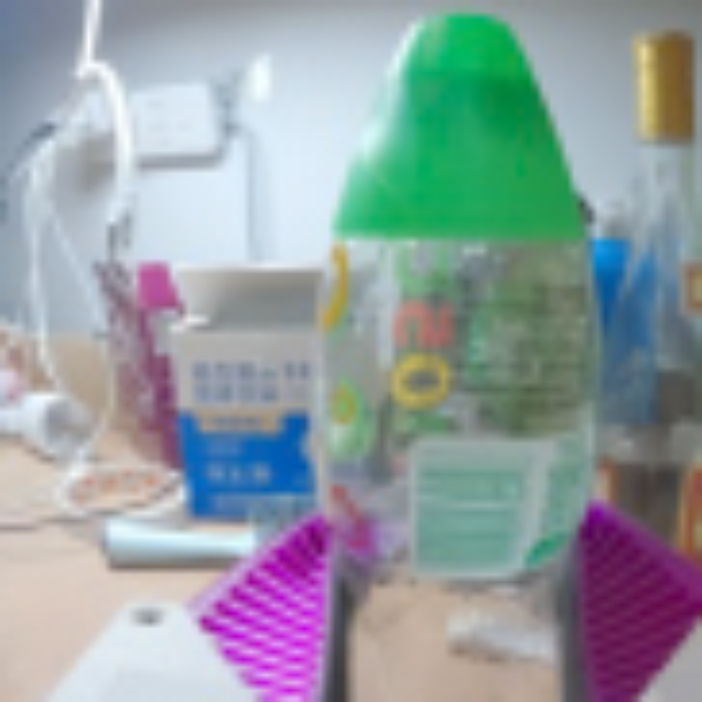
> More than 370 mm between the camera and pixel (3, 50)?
yes
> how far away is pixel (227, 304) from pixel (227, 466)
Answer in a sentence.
The straight-line distance between pixel (227, 466) and pixel (227, 304) is 101 mm.
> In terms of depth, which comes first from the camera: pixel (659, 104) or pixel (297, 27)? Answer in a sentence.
Of pixel (297, 27) and pixel (659, 104), the one nearer the lens is pixel (659, 104).
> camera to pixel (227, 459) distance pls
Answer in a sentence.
Judging by eye, pixel (227, 459) is 417 mm from the camera.
